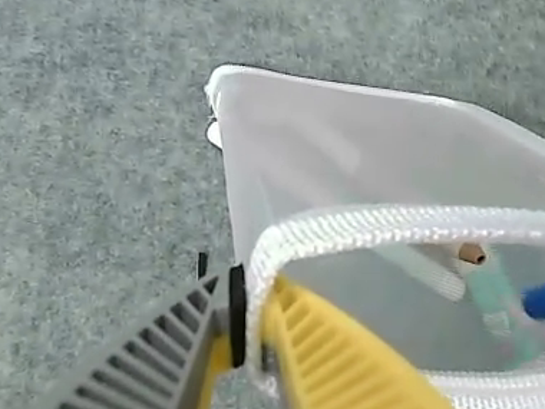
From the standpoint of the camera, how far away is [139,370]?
100mm

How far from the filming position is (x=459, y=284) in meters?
0.298

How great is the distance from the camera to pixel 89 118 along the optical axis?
0.988ft

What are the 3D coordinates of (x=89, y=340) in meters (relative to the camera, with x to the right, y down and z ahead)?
(-0.081, 0.060, 0.291)

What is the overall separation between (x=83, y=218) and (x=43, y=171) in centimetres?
2.8

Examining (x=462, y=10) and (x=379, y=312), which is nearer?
(x=379, y=312)

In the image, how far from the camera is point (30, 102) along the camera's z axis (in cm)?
29.8

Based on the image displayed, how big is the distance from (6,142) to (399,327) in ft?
0.642

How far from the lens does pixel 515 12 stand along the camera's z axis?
0.337 meters

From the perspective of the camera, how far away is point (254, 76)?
305mm

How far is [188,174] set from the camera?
0.305 meters

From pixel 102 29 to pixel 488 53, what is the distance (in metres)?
0.193

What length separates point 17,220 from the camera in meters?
0.292

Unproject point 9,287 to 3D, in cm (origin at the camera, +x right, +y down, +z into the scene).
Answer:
(-11.5, 3.6, 28.9)

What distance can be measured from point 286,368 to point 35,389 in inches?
8.39

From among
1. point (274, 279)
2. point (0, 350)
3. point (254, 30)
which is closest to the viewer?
point (274, 279)

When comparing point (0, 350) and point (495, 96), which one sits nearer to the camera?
point (0, 350)
